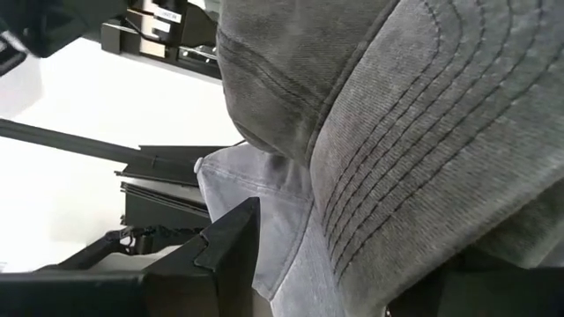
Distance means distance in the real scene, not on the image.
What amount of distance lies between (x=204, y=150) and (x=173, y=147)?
378 millimetres

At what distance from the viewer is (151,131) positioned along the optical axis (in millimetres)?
3550

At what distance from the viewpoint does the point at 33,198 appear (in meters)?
2.892

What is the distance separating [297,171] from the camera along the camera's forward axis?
0.729 feet

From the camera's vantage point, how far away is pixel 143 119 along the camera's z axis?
139.07 inches

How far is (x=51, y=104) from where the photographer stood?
3.227 meters

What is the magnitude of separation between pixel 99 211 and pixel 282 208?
11.760 feet

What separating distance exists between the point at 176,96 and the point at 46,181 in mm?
1685

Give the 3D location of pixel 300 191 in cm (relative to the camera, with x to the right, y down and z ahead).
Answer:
(1.1, 2.5, 21.8)

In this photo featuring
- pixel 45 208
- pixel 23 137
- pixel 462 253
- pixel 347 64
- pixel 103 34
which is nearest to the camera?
pixel 462 253

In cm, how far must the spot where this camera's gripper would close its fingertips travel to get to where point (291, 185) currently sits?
11.3

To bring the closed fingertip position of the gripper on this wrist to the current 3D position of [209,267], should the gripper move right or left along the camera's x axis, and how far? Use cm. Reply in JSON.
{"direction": "left", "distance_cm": 2.6}

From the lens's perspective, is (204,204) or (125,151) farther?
(204,204)

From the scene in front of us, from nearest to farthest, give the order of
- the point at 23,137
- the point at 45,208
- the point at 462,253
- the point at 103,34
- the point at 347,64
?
1. the point at 462,253
2. the point at 347,64
3. the point at 23,137
4. the point at 45,208
5. the point at 103,34

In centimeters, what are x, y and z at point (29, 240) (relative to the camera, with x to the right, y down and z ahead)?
(-268.8, 85.5, 294.0)

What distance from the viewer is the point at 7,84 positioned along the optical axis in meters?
3.088

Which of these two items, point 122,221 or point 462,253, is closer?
point 462,253

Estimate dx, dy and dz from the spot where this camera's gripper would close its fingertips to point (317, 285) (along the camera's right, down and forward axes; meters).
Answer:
(0.010, 0.064, 0.075)

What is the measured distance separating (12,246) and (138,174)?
56.20 inches

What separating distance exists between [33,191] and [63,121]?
84.3cm

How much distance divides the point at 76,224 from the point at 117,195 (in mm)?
509

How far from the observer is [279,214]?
0.220 meters

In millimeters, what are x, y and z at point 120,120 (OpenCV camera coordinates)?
(-2031, -475, 3446)

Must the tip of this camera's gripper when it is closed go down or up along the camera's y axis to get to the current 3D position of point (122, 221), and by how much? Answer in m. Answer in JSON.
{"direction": "down", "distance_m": 0.690}

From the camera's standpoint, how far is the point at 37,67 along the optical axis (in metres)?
3.238

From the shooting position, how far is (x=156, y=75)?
3657 millimetres

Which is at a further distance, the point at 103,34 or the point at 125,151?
the point at 103,34
